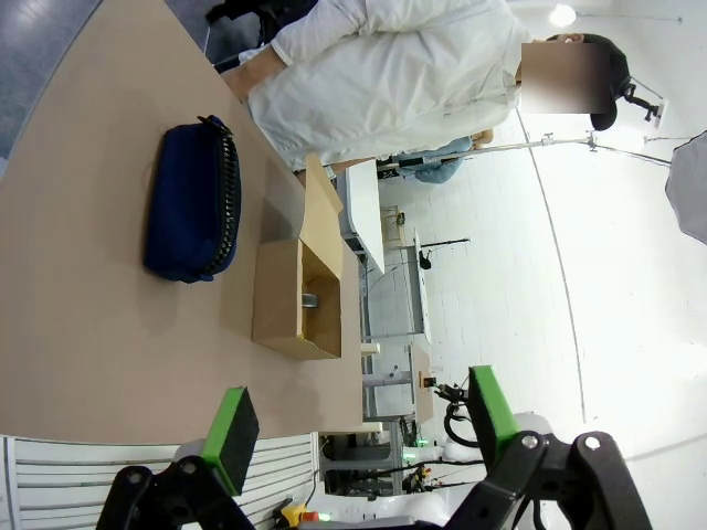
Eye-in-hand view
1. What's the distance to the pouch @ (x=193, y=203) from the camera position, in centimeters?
The pouch @ (x=193, y=203) sits about 46.7cm away.
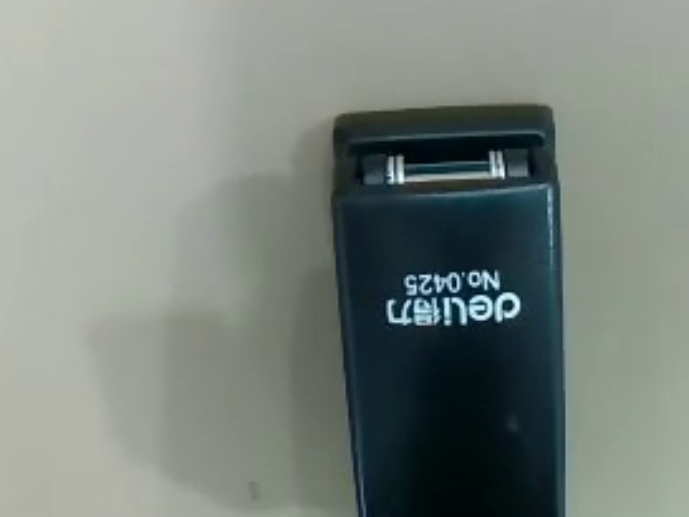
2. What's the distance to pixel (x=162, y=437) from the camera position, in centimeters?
Pixel (x=162, y=437) sits about 16.5cm away.
